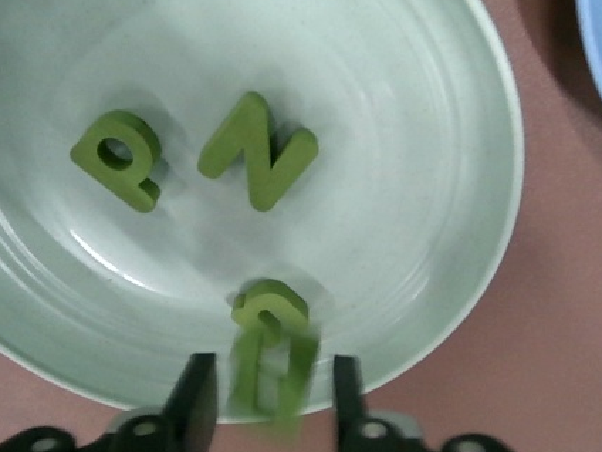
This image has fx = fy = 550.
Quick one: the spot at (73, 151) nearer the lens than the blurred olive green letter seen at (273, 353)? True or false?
True.
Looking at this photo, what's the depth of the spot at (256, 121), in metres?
Close to 0.169 metres.
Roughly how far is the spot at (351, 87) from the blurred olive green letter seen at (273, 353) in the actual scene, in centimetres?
About 10.8 centimetres.
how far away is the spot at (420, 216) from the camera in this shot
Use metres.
I'd estimate 0.194 metres.
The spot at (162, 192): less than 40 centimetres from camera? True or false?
True.
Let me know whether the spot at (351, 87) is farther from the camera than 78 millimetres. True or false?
True.
